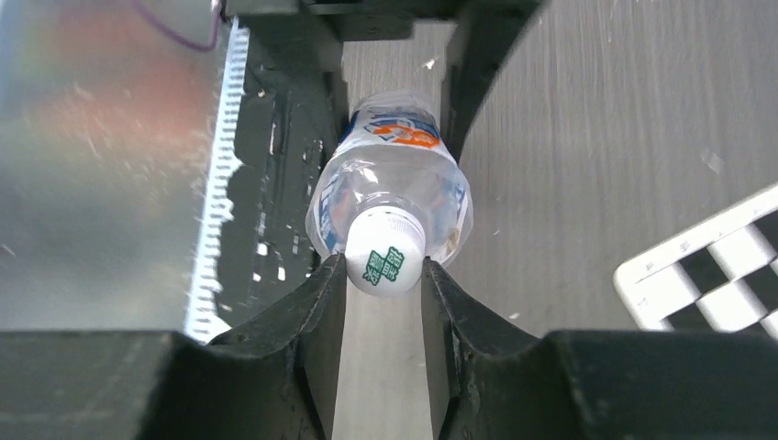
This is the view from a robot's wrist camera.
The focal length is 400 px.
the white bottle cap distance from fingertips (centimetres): 1.2
